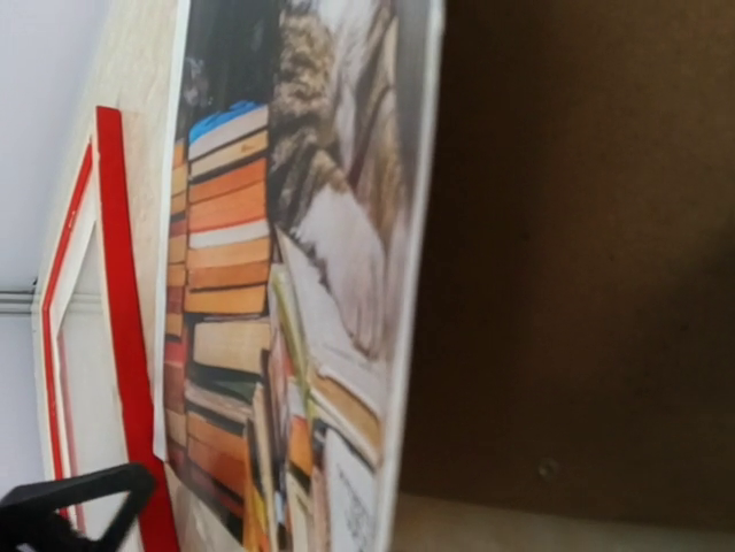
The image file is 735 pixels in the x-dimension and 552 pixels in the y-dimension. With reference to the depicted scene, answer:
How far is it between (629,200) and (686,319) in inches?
0.96

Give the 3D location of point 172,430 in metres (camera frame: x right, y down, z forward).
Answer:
(-0.102, 0.083, 0.301)

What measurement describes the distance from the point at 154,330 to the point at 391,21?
0.240 metres

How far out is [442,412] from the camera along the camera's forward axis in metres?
0.140

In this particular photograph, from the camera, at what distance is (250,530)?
22.2 cm

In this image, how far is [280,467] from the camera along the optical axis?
0.660ft

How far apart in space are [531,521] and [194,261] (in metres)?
0.206

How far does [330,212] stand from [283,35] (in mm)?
83

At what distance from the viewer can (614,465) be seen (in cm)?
10.4

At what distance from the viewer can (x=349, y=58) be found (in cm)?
17.6

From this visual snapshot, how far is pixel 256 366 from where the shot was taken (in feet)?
0.720

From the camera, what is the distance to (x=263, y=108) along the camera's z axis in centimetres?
22.6

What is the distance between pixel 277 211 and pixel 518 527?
0.136 metres

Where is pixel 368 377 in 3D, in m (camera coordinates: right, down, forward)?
(0.002, 0.028, 0.159)

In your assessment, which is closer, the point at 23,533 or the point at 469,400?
the point at 469,400

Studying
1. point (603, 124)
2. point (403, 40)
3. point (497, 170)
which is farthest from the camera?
point (403, 40)

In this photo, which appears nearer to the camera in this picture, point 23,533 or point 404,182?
point 404,182

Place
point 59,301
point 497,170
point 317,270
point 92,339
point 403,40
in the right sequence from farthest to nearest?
point 59,301, point 92,339, point 317,270, point 403,40, point 497,170

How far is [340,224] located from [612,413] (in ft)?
0.322

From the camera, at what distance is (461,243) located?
0.138m

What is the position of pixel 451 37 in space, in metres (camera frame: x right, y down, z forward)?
(0.023, -0.061, 0.142)

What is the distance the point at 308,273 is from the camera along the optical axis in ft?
0.625
